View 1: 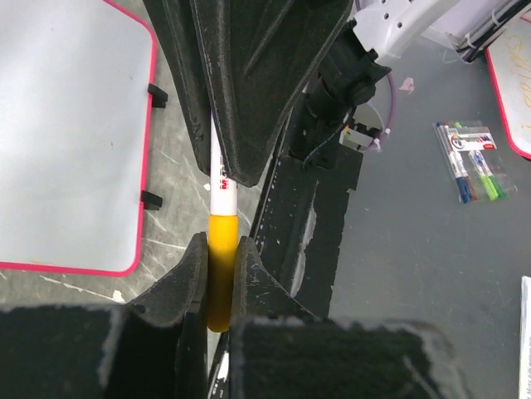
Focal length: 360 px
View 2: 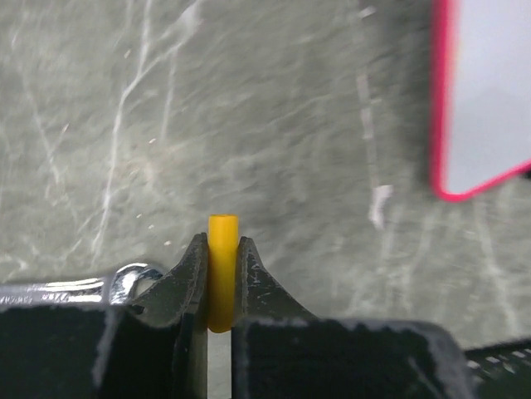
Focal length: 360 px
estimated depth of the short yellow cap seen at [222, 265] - 0.122 meters.
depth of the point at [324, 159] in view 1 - 0.532 meters.
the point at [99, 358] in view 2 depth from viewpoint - 0.033 meters.
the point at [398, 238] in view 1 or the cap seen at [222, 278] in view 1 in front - The cap seen at [222, 278] in view 1.
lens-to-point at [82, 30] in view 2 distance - 0.220 meters.
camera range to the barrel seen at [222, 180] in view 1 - 0.126 meters.
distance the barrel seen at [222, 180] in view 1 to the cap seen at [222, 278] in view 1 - 0.041 meters.
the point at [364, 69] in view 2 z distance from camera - 0.253 meters.
